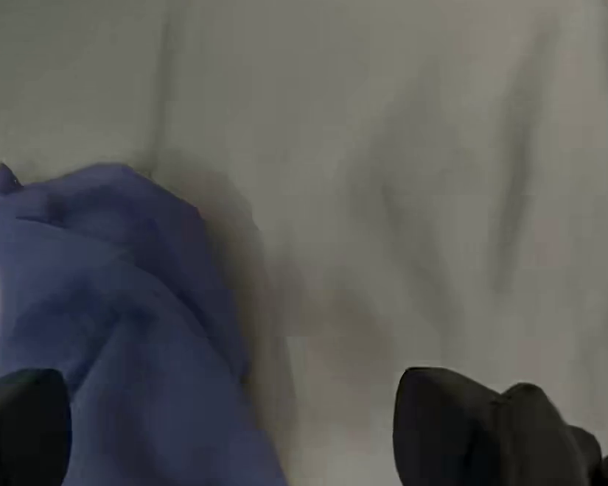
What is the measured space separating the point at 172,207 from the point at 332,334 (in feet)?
0.249

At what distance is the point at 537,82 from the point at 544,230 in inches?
2.73

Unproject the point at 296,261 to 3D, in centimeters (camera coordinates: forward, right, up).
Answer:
(15.0, -0.3, -0.7)

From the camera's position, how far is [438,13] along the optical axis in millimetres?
184

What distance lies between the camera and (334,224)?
0.502 feet

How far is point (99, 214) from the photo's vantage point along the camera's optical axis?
153 millimetres

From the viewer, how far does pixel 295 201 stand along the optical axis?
0.160 metres

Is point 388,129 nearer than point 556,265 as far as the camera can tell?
No

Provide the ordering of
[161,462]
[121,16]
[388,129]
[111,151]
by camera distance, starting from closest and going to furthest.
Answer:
[161,462] < [388,129] < [111,151] < [121,16]

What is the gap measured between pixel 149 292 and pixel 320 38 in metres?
0.144

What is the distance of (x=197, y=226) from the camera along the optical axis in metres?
0.153

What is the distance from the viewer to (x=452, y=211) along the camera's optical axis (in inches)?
5.75

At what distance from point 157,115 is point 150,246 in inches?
3.21

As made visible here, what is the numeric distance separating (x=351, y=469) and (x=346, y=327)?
4.6 centimetres

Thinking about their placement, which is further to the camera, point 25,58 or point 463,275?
point 25,58

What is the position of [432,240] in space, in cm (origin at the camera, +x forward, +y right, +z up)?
(14.4, 4.5, 0.0)

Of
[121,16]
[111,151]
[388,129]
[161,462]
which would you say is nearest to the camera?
[161,462]

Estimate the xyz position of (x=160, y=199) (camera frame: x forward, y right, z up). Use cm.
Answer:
(15.4, -5.5, 1.6)

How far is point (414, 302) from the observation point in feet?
0.449

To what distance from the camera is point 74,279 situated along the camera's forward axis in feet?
0.467

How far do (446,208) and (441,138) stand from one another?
3.0 cm

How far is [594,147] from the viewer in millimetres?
142

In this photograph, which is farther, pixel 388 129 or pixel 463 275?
pixel 388 129
